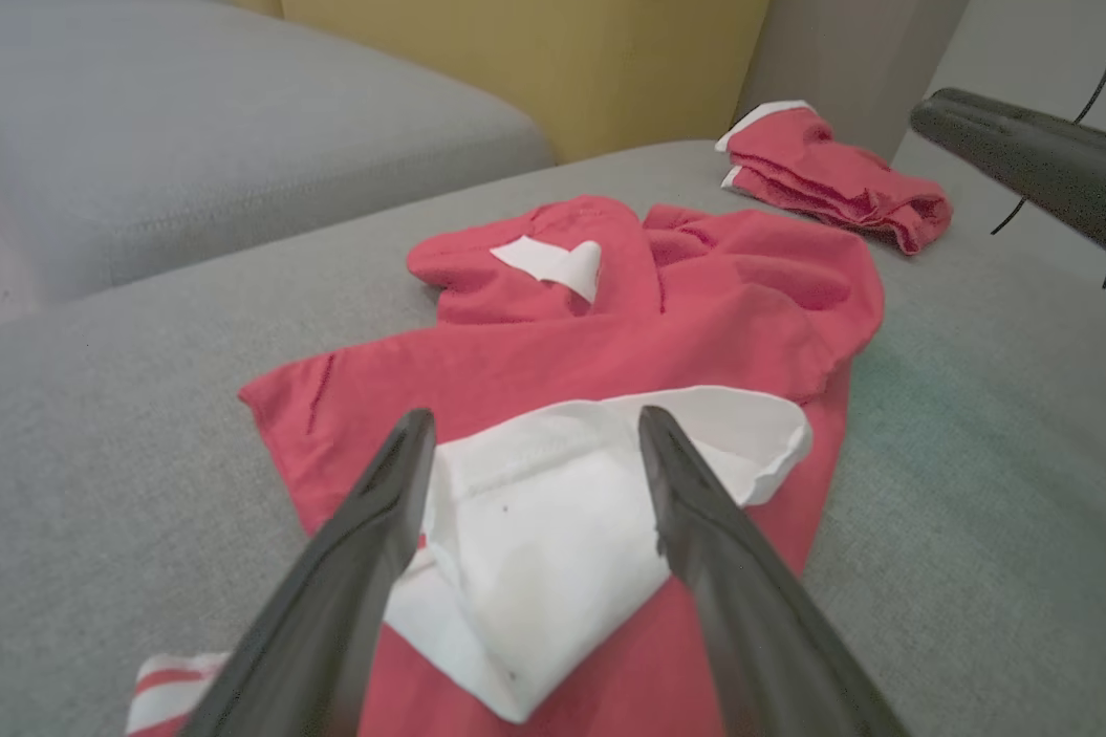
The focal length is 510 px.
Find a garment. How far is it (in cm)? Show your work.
Position in the image: (802, 172)
Opposite edges: (728, 132), (951, 212)
Apparent size = √((951 - 728)² + (212 - 132)²) = 237 px
Physical size ≈ 18.5 cm
Depth = focal length · physical size / apparent size = 510 · 18.5 / 237 = 39.8 cm
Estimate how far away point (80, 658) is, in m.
0.130
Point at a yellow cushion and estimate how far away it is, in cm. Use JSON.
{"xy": [615, 57], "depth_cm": 61.8}
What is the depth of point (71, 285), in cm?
42.2
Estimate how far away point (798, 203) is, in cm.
38.8
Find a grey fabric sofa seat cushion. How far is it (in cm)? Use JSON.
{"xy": [196, 130], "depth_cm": 47.4}
